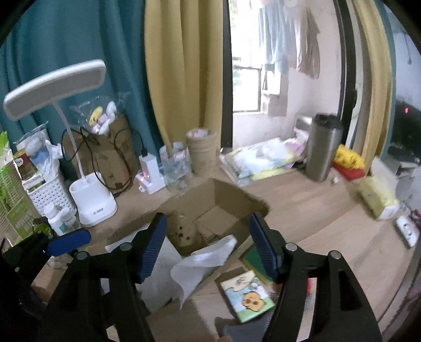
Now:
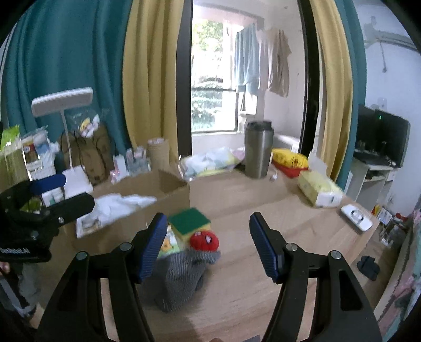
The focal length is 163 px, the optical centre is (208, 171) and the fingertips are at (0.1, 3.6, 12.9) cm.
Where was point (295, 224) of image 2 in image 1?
[366, 242]
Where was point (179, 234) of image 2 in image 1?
[264, 279]
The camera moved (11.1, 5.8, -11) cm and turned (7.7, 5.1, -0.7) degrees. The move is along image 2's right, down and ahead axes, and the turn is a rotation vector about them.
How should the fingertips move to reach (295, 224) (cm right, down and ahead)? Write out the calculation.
Match in image 1: (366, 242)
Lens distortion: too large to triangulate
Depth by eye: about 29.8 cm
Right of the camera: about 18.6 cm
Down from the camera: about 11.1 cm
From the fingertips = (right, down, depth) - fingertips = (18.6, 11.1, 29.8) - (0.1, 3.6, 12.9) = (18.5, 7.5, 16.9) cm
Between the fingers? no
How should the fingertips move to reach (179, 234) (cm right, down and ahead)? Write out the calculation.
Match in image 1: (264, 279)
Lens distortion: too large to triangulate
Depth by eye: about 27.3 cm
Right of the camera: about -5.1 cm
Down from the camera: about 11.3 cm
From the fingertips = (right, down, depth) - fingertips = (-5.1, 11.3, 27.3) - (0.1, 3.6, 12.9) = (-5.2, 7.7, 14.4) cm
Between the fingers? no
